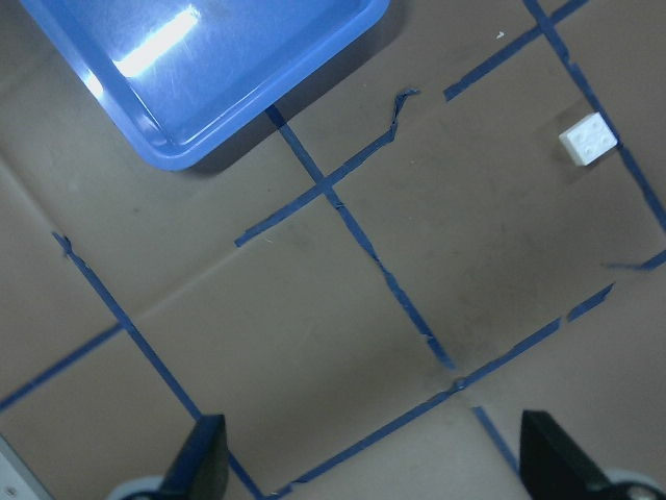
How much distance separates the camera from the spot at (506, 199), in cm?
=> 44.7 cm.
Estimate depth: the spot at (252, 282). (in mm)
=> 469 mm or so.
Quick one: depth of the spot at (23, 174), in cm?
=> Roughly 46.3 cm from the viewpoint.
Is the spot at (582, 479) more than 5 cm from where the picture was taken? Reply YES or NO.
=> YES.
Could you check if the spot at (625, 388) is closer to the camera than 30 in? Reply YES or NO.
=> YES.
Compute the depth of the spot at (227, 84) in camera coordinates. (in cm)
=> Looks like 44.1 cm.
